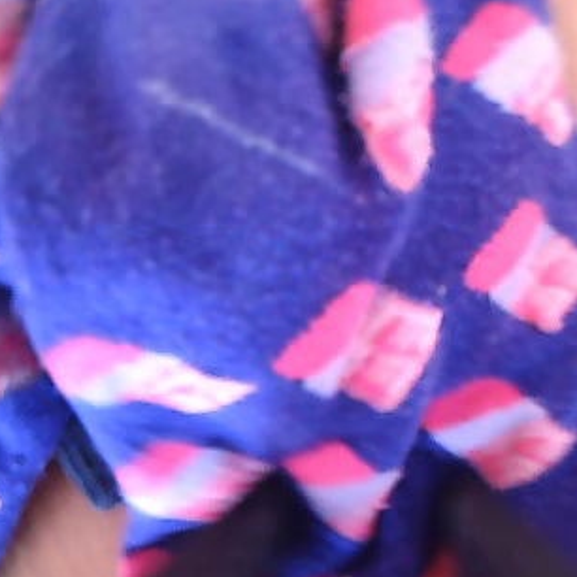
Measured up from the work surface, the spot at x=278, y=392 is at five centimetres.
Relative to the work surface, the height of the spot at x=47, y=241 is six centimetres.
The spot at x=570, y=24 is zero centimetres above the work surface.
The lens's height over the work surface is fourteen centimetres.
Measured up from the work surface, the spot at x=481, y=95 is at four centimetres.
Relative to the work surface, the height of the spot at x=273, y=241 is six centimetres.
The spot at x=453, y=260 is four centimetres above the work surface.
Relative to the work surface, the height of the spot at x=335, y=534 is three centimetres.
